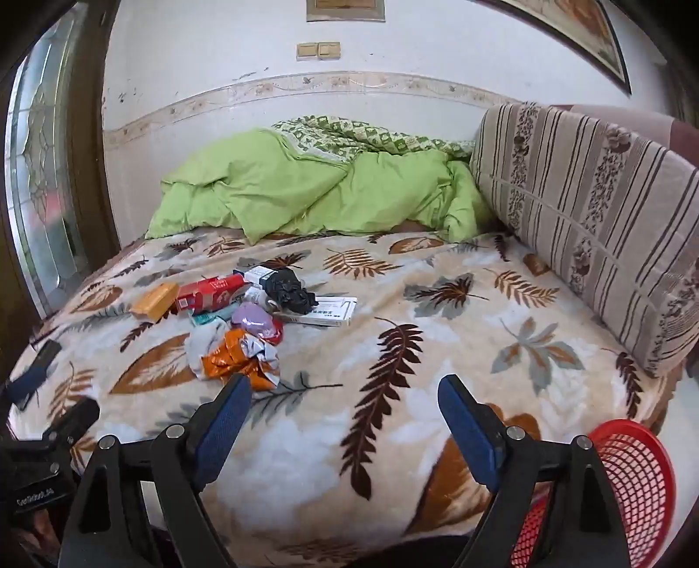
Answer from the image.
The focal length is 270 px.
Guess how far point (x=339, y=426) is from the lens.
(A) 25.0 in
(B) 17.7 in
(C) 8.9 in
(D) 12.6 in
C
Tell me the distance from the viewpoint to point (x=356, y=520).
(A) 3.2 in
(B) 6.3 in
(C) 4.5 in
B
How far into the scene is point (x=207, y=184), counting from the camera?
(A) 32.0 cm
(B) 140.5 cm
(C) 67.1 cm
C
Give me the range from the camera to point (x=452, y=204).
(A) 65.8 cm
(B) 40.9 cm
A
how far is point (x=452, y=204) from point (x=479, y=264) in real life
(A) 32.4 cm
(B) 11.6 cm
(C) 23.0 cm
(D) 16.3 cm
C
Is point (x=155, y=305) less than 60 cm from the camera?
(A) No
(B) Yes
B
